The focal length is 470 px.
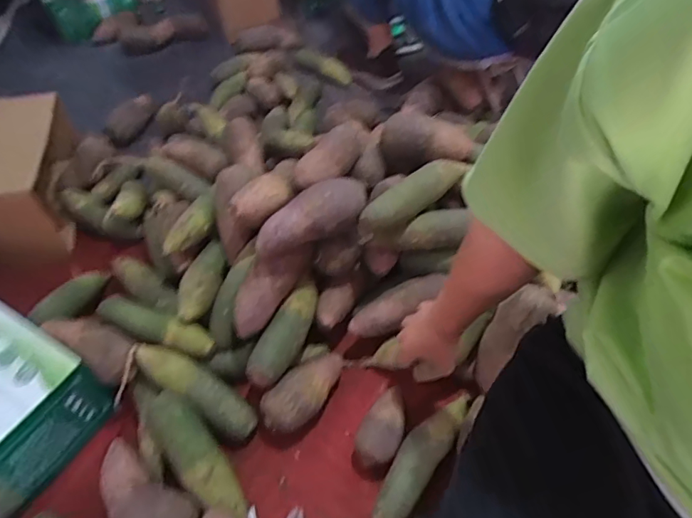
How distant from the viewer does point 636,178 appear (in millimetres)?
193

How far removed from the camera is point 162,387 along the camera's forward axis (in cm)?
65.7

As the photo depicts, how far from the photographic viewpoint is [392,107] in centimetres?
123.4

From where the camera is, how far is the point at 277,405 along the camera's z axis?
2.113 feet

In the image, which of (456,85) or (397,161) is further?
(456,85)

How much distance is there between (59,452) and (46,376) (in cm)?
11.7

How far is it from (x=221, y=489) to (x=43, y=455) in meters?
0.246

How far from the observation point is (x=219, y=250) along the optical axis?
78.7 centimetres

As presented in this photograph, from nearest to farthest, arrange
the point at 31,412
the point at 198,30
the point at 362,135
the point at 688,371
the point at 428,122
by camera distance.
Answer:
1. the point at 688,371
2. the point at 31,412
3. the point at 428,122
4. the point at 362,135
5. the point at 198,30

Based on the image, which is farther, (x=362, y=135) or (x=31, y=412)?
(x=362, y=135)

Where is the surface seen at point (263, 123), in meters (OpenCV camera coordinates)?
(-0.198, -0.324, 1.125)

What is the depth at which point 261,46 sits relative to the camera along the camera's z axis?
4.654 ft

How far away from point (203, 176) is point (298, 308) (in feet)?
1.222

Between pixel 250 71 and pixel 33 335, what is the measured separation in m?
0.982

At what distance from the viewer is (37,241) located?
0.883 meters

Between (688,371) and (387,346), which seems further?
(387,346)

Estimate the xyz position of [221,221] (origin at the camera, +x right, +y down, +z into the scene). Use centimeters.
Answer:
(-20.5, -6.2, 77.6)

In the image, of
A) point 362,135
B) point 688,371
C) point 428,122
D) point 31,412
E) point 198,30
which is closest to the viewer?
point 688,371

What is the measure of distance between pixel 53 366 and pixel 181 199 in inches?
15.37

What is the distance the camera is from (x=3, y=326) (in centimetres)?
65.9

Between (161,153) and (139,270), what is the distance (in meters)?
0.233

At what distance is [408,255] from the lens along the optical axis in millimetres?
759

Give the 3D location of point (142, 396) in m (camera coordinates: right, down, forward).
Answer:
(-0.297, 0.200, 0.684)
